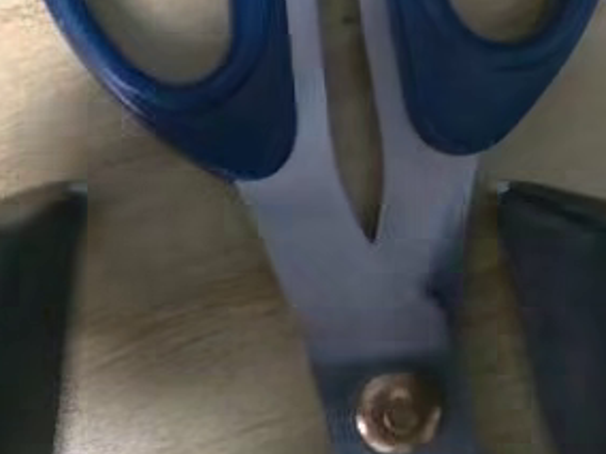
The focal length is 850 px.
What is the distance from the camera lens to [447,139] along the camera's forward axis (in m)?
0.11

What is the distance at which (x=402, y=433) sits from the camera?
0.356 feet

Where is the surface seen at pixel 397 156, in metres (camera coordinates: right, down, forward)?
(0.012, -0.009, 0.107)

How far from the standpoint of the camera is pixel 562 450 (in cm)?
9.9

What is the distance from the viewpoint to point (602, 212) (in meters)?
0.10

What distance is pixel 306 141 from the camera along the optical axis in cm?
10.5

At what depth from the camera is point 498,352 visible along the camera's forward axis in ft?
0.37

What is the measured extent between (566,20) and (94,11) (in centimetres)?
6.1

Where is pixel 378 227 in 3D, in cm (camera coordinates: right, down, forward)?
(0.9, 0.0, 10.7)

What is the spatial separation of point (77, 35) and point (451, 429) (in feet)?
0.22

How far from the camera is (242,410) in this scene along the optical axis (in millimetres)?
111

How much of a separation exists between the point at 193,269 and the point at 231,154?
0.054 feet

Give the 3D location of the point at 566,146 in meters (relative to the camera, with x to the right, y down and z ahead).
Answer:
(0.035, -0.011, 0.115)

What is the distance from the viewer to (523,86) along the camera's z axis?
0.348 ft

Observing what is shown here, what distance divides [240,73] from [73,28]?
0.02m

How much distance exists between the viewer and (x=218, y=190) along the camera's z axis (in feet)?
0.36

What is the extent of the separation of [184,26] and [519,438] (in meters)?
0.07

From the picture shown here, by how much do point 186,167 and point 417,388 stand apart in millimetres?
40
